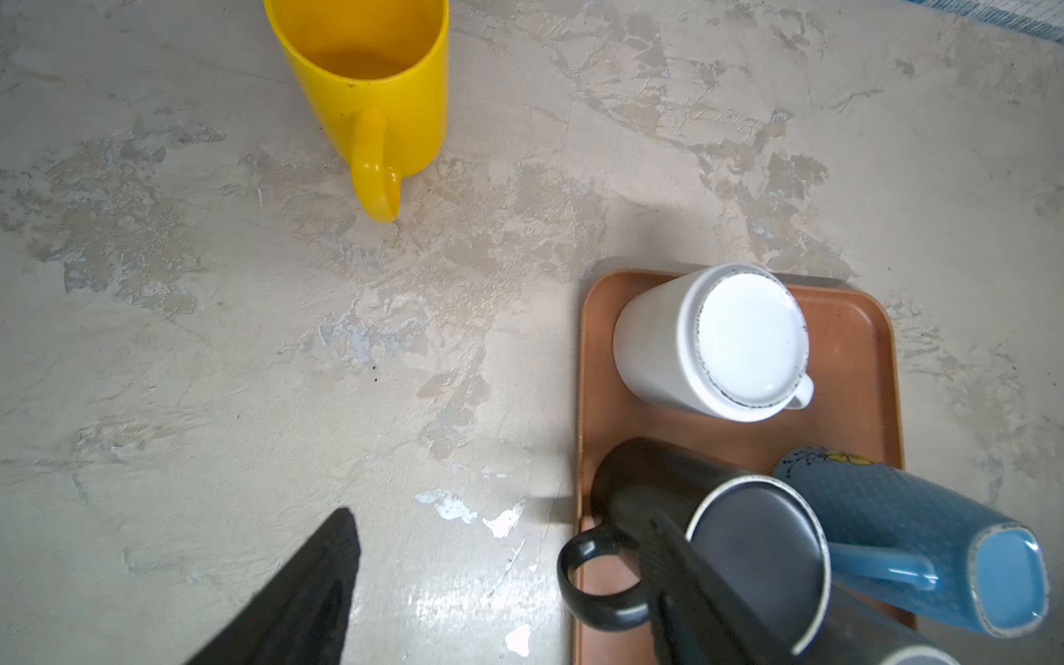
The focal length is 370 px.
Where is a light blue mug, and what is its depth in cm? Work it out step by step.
Pixel: (925, 550)
Opposite edges: (886, 601), (933, 483)
Apparent span = sqrt((933 - 886)^2 + (601 - 483)^2) = 127 px
Actual span ≈ 6.9 cm
Depth = focal length * actual span / apparent span = 370 * 6.9 / 127 = 20.1 cm
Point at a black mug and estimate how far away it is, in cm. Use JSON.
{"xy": [748, 522], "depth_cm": 17.6}
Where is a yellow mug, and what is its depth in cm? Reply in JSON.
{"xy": [371, 121], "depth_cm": 18.0}
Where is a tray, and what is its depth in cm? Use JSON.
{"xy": [851, 419], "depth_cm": 30.2}
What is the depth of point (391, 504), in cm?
23.9
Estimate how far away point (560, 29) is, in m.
0.299
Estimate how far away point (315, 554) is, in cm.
7.2
